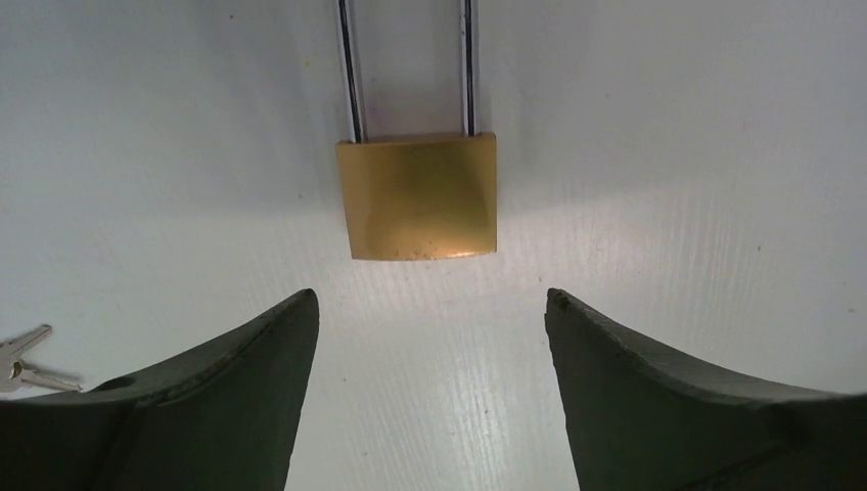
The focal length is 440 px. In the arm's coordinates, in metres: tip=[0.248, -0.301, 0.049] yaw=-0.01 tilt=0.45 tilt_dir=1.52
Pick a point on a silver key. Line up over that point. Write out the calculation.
Silver key: pixel (23, 375)
Where the gripper would land: (430, 267)
Offset right in the image ~ -0.200 m
Offset up in the image ~ -0.066 m
Image right, in the arm's axes = (cos(yaw), sin(yaw)) = (cos(-0.01), sin(-0.01)) = (1.000, -0.010)
Image up, in the arm's axes = (-sin(yaw), cos(yaw)) = (0.010, 1.000)
Move = offset right * image right + offset up * image up = -0.200 * (1.000, -0.010) + (-0.066) * (0.010, 1.000) = (-0.201, -0.064) m
Goal = tip + move = (0.248, -0.301) + (-0.201, -0.064) = (0.047, -0.365) m
Length of the move = sqrt((-0.201)**2 + (-0.064)**2) = 0.211 m
Lined up before the move (within 0.02 m)? 0.211 >= 0.02, so no
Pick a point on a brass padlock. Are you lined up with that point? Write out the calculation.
Brass padlock: pixel (416, 179)
Where the gripper would land: (430, 267)
Offset right in the image ~ -0.004 m
Offset up in the image ~ 0.035 m
Image right, in the arm's axes = (cos(yaw), sin(yaw)) = (cos(-0.01), sin(-0.01)) = (1.000, -0.010)
Image up, in the arm's axes = (-sin(yaw), cos(yaw)) = (0.010, 1.000)
Move = offset right * image right + offset up * image up = -0.004 * (1.000, -0.010) + 0.035 * (0.010, 1.000) = (-0.004, 0.035) m
Goal = tip + move = (0.248, -0.301) + (-0.004, 0.035) = (0.244, -0.266) m
Length of the move = sqrt((-0.004)**2 + 0.035**2) = 0.035 m
Lined up (within 0.02 m)? 0.035 >= 0.02, so no
